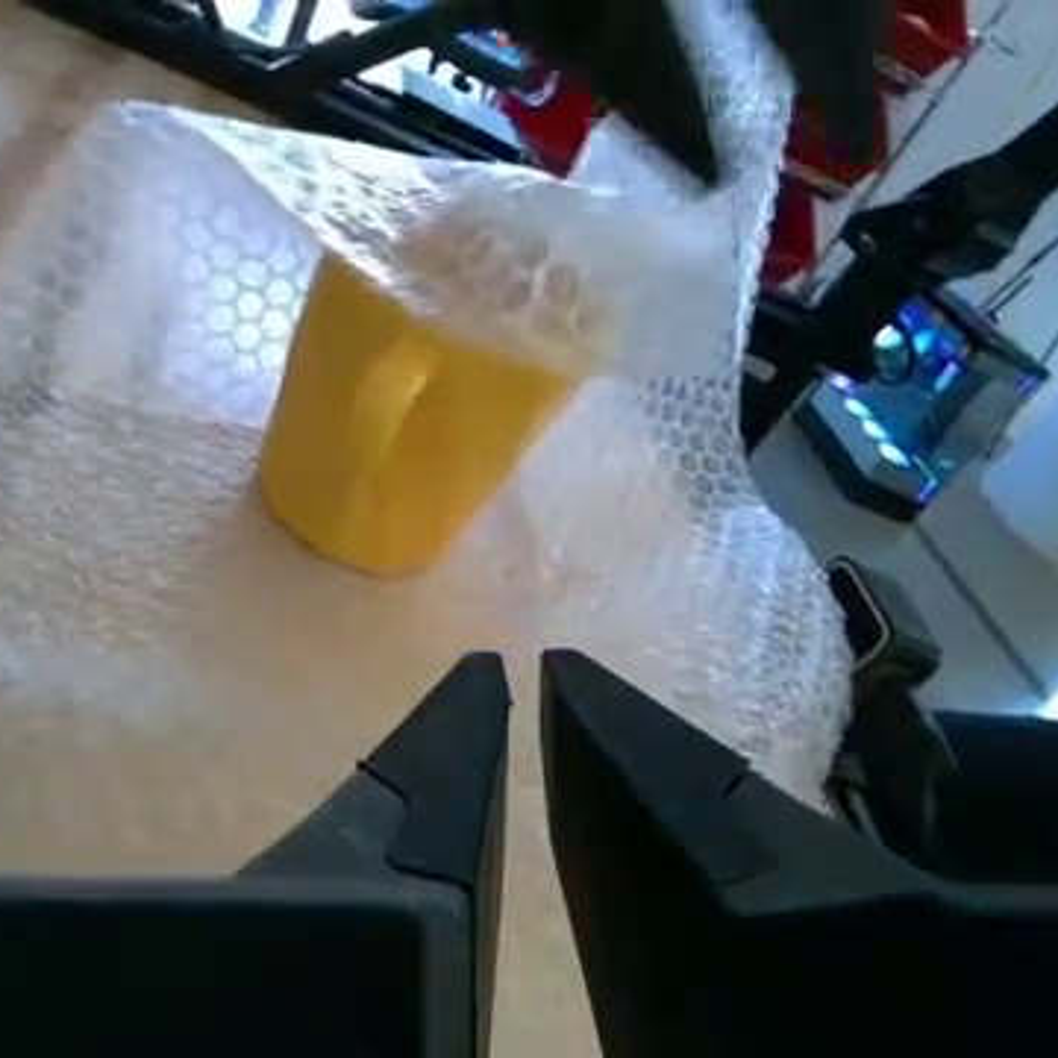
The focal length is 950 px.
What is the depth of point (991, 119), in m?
2.837
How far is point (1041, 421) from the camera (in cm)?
314.0
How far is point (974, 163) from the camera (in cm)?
70.5
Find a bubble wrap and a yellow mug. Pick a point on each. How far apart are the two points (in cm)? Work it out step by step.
Bubble wrap: at (730, 119), depth ≈ 21.0 cm
Yellow mug: at (404, 412), depth ≈ 26.1 cm
Offset in the image plane ≈ 9.3 cm
Depth offset = 26.1 - 21.0 = 5.1 cm
Straight-line distance = sqrt(offset in the image plane^2 + depth offset^2) = sqrt(9.3^2 + 5.1^2) = 10.6 cm
